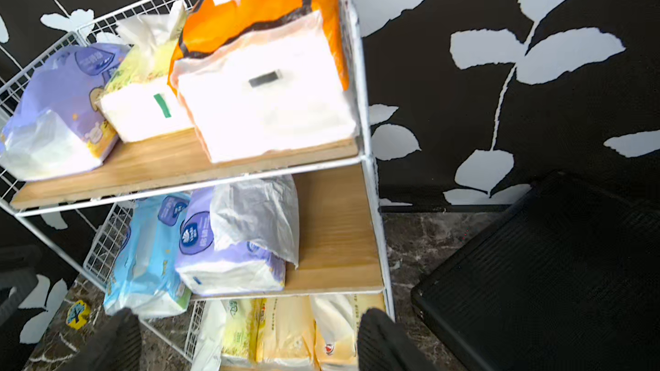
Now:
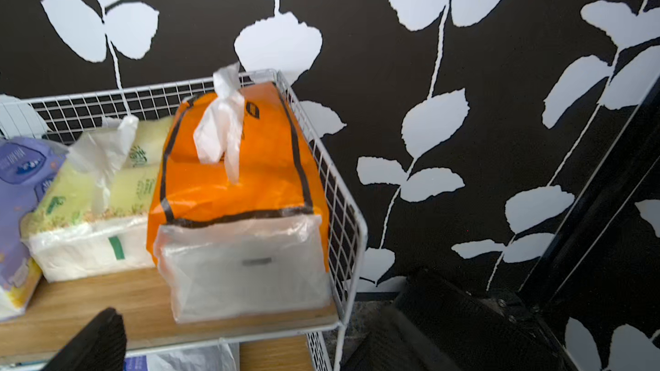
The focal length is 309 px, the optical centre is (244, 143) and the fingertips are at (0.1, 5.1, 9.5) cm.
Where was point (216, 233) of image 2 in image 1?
[220, 54]
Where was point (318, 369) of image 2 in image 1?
[379, 244]
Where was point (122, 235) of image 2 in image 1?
[165, 93]
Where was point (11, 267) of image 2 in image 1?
[86, 125]
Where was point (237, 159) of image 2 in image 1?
out of view
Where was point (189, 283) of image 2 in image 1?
[206, 113]
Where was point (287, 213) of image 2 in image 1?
[286, 20]
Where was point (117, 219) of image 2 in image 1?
[158, 79]
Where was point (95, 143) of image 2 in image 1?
[142, 22]
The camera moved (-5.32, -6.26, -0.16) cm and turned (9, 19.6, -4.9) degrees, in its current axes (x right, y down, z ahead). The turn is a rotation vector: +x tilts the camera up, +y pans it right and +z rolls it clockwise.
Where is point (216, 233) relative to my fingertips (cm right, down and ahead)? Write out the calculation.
Match in image 1: (220, 54)
Lens distortion: small, but non-square pixels can throw off triangulation
Depth by eye ≈ 15.7 cm
Right of the camera ≈ -1.4 cm
Down from the camera ≈ 4.3 cm
From the fingertips = (right, down, depth) - fingertips = (-1.4, 4.3, 15.7) - (0.1, 5.1, 9.5) = (-1.5, -0.8, 6.2) cm
Between the fingers? no
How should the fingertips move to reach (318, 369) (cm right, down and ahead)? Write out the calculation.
Match in image 1: (379, 244)
Lens distortion: small, but non-square pixels can throw off triangulation
Depth by eye ≈ 29.3 cm
Right of the camera ≈ 7.1 cm
Down from the camera ≈ 20.0 cm
From the fingertips = (right, down, depth) - fingertips = (7.1, 20.0, 29.3) - (0.1, 5.1, 9.5) = (7.0, 14.9, 19.8) cm
Between the fingers? no
